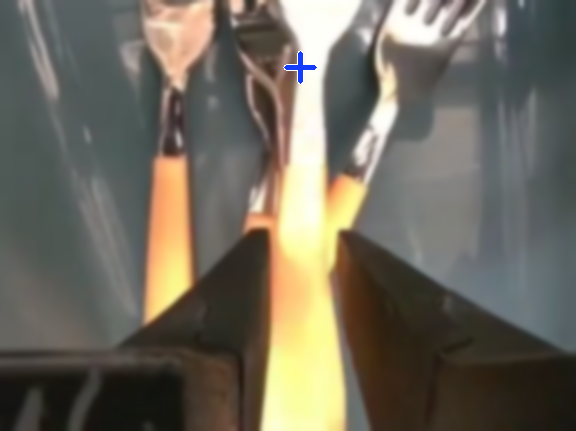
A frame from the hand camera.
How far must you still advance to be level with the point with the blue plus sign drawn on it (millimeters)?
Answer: about 18 mm
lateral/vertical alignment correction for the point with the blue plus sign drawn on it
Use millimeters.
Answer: left: 1 mm, up: 37 mm
